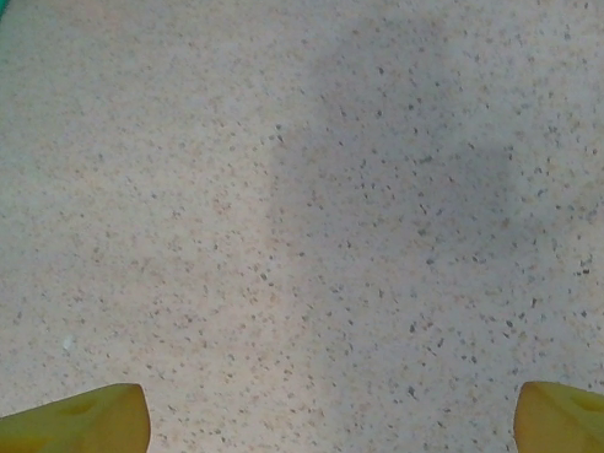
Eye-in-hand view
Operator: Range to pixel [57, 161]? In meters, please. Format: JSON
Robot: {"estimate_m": 0.433}
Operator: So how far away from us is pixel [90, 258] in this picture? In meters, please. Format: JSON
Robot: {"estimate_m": 0.372}
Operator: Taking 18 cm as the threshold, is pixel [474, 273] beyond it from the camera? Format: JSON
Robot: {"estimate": true}
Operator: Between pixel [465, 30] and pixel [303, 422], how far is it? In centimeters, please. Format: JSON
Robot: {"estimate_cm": 25.1}
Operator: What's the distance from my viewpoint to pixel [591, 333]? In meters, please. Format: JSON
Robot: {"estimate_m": 0.212}
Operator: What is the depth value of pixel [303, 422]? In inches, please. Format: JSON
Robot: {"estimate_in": 10.1}
